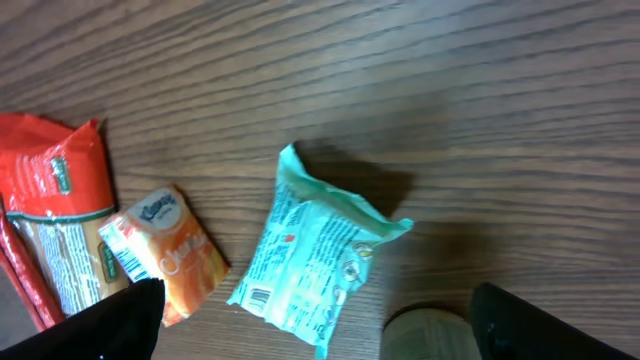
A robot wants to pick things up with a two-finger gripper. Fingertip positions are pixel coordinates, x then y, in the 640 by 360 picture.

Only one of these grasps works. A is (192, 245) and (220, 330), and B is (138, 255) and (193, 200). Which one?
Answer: B

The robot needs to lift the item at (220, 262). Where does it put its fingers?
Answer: [[131, 198], [218, 299]]

